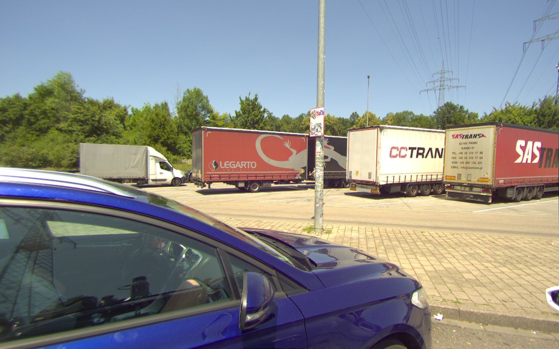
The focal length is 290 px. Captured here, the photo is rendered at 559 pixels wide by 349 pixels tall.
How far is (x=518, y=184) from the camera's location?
16.2m

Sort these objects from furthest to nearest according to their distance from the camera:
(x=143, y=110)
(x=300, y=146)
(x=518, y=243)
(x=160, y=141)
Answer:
1. (x=143, y=110)
2. (x=160, y=141)
3. (x=300, y=146)
4. (x=518, y=243)

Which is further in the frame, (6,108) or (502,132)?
(6,108)

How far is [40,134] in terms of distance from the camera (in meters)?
38.8

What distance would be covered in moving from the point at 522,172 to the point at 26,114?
171 ft

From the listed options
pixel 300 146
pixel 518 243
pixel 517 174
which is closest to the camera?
pixel 518 243

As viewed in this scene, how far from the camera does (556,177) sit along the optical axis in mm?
18572

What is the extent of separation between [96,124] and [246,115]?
19.9 metres

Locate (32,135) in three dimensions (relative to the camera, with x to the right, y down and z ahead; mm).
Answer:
(-32117, -5028, 36897)

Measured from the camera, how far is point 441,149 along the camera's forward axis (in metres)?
16.0

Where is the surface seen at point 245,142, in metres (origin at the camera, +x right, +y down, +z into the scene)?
(-2.34, -2.11, 18.67)

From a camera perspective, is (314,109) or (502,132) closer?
(314,109)

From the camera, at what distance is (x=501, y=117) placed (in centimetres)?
3716

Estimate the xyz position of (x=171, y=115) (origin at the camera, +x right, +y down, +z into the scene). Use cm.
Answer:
(-1713, -909, 4445)

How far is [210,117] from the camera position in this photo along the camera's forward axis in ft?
138

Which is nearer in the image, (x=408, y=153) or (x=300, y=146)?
(x=408, y=153)

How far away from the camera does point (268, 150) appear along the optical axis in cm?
1955

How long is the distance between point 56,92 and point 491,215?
49305mm

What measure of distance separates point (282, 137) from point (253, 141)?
2.29 metres

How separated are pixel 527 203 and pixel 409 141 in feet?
20.8

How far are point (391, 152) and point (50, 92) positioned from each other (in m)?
50.6

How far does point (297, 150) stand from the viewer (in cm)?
2074

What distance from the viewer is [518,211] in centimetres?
1204
